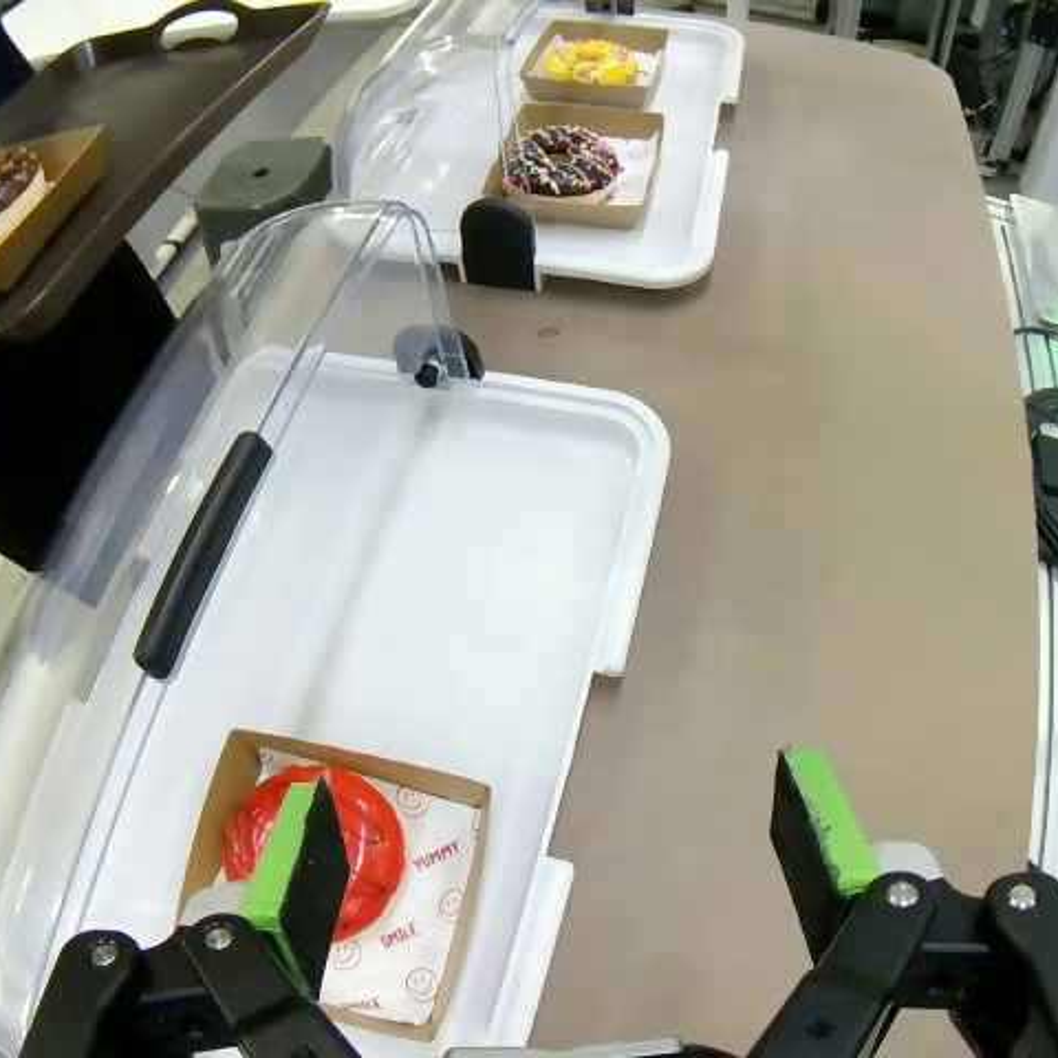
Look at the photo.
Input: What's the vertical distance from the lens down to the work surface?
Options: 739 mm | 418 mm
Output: 418 mm
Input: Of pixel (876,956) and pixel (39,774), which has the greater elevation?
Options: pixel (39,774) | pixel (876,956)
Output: pixel (876,956)
